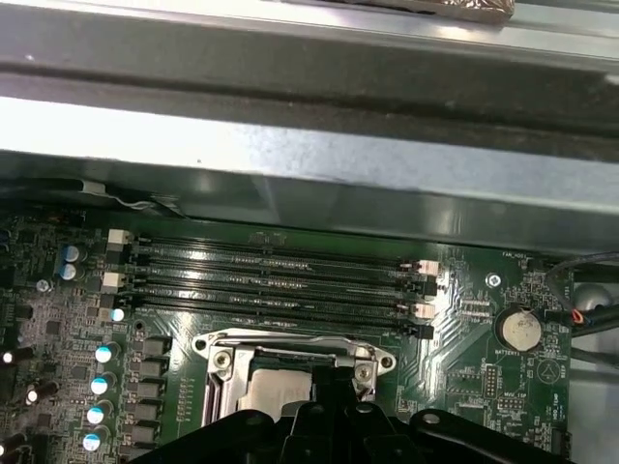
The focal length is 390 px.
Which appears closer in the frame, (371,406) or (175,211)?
(371,406)

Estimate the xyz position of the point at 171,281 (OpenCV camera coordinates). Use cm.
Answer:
(-6.8, 2.3, 19.2)

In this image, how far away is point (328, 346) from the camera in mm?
191

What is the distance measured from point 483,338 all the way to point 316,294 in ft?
0.29

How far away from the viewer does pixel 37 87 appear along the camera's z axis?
0.05m

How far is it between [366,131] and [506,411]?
0.657 feet

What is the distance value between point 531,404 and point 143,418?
0.19 metres

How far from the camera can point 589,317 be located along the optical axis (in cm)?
20.7

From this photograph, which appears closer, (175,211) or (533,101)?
(533,101)

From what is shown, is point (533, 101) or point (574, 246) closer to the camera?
point (533, 101)

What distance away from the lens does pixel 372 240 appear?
0.641 ft

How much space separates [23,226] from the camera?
0.19 meters

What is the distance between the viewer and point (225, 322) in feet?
0.63

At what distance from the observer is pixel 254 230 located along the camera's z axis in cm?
19.6

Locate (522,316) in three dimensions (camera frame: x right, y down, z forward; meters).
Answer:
(0.109, 0.041, 0.192)

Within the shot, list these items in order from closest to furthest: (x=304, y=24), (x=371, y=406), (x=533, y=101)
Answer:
1. (x=533, y=101)
2. (x=371, y=406)
3. (x=304, y=24)

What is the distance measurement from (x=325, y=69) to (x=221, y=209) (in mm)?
138

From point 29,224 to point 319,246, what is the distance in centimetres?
14.9

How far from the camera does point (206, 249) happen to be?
0.20 meters

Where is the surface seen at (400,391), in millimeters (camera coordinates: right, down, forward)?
(47, 79, 193)

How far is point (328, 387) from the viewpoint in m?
0.13

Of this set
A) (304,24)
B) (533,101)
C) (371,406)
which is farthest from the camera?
(304,24)

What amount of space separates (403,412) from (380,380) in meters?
0.02
